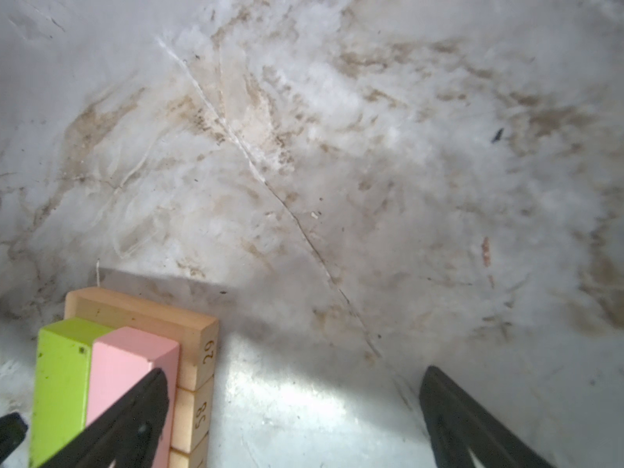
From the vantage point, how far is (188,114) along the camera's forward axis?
11.8 cm

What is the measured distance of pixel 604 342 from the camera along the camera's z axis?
0.091m

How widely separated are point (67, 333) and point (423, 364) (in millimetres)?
144

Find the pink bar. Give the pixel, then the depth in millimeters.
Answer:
[120,365], 94 millimeters

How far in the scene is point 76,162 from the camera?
5.22 inches

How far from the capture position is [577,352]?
0.092 meters

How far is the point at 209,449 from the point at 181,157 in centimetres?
12.8

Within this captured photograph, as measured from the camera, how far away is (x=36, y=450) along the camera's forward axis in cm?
10.4

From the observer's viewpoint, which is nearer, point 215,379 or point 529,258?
point 529,258

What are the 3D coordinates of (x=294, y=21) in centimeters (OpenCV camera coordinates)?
(-0.8, -8.3, 10.8)

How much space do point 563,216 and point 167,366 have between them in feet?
0.488

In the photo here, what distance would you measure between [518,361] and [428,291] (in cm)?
3.5

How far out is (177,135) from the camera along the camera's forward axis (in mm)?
120

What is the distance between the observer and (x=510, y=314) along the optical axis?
9.5 centimetres

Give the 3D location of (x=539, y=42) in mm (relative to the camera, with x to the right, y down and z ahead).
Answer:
(75, -59, 92)

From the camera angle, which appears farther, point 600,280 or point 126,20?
point 126,20

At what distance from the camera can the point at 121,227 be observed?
127 millimetres
